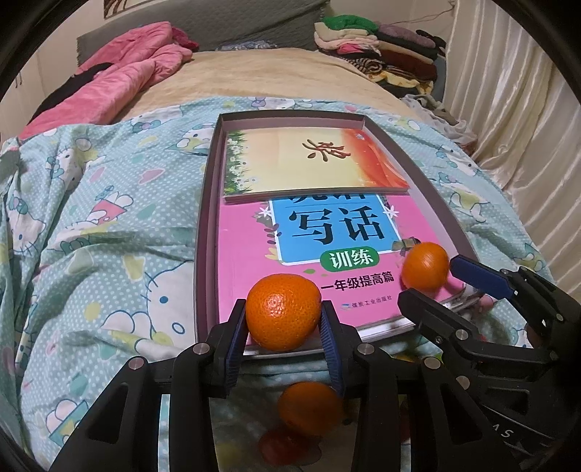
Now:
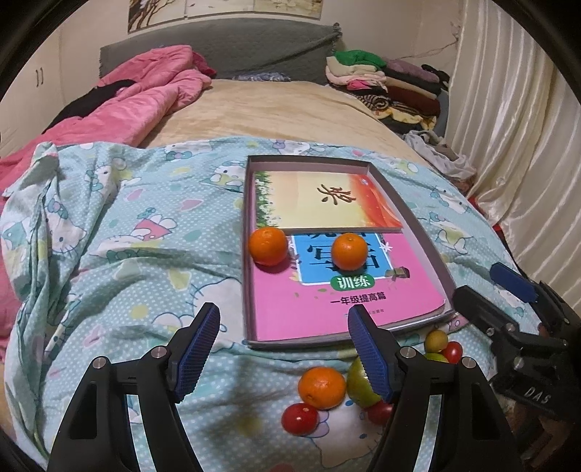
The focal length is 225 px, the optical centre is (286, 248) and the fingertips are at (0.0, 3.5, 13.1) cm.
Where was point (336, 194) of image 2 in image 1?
[325, 149]
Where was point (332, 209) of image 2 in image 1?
[321, 167]
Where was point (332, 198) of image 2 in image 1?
[321, 154]
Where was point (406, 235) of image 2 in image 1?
[414, 197]
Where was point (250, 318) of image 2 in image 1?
[210, 313]
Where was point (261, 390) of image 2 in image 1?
[228, 414]
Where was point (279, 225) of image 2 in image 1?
[253, 188]
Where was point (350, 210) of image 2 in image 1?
[344, 167]
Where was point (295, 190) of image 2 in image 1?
[275, 147]
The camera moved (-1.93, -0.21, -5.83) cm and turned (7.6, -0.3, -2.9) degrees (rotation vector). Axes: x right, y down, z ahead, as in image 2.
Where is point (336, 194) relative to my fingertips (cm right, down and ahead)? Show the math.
Same point in image 1: (325, 149)
Lens distortion: small
With the camera's turn undone = (325, 149) rotated by (-7.6, 0.3, 2.9) degrees = (328, 185)
Parallax in y = 185 - 194 = -9 px, too small to triangulate
Depth by eye ~ 32.1 cm
Right of the camera ~ 7.4 cm
Down from the camera ~ -8.1 cm
From the fingertips = (right, down, depth) - fingertips = (7.4, -8.1, 32.1) - (0.0, 3.5, 13.1) = (7.4, -11.6, 19.0) cm
Would closing now pinch that exact spot? no
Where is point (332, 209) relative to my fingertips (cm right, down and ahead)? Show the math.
Same point in image 1: (321, 167)
Lens distortion: small
With the camera's turn undone = (321, 167) rotated by (-7.6, 0.3, 2.9) degrees = (324, 201)
Parallax in x = 324 - 332 = -8 px, too small to triangulate
Depth by eye ~ 29.5 cm
Right of the camera ~ 6.2 cm
Down from the camera ~ -5.3 cm
From the fingertips = (right, down, depth) - fingertips = (6.2, -5.3, 29.5) - (0.0, 3.5, 13.1) = (6.2, -8.8, 16.4) cm
Would closing now pinch that exact spot? no
